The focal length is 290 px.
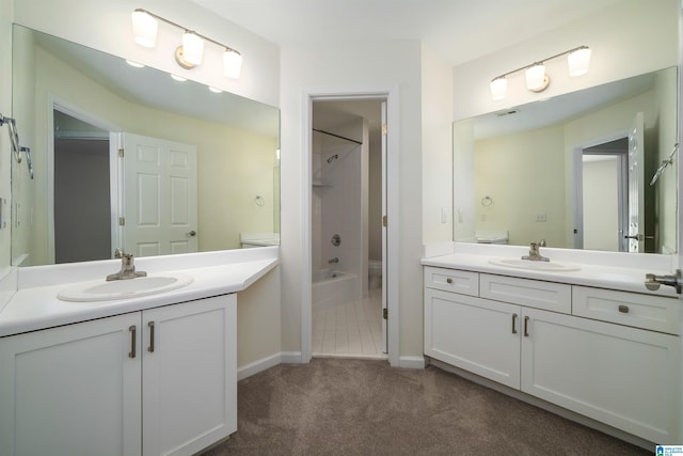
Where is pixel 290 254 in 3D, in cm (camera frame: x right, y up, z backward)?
(-38, -20, -216)

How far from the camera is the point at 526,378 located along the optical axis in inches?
63.4

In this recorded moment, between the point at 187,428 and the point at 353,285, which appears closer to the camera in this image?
the point at 187,428

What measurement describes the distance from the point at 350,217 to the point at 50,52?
3.27m

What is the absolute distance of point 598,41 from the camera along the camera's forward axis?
1.77 m

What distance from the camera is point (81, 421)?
971 mm

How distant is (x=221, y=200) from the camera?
1.96 meters

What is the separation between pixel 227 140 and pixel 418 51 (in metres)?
1.49

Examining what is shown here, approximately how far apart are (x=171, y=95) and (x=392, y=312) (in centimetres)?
200

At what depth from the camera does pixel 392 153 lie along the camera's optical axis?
2.10 metres

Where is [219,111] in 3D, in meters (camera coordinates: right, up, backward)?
(-0.81, 0.77, -1.92)

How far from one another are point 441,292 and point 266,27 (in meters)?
2.15

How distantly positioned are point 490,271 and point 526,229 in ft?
2.08

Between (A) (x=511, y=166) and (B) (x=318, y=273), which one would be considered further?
(B) (x=318, y=273)

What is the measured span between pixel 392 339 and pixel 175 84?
2170 mm

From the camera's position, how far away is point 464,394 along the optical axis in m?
1.76

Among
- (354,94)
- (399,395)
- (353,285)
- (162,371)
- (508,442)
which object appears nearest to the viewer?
(162,371)

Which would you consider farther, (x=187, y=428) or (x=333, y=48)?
(x=333, y=48)

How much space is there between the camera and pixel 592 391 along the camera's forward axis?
1.41 meters

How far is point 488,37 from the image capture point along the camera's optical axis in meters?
2.04

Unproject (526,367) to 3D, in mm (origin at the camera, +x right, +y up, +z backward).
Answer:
(1030, -778, -1610)

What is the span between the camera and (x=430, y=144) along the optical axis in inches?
85.6

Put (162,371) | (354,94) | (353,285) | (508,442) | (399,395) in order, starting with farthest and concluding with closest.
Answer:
(353,285) → (354,94) → (399,395) → (508,442) → (162,371)
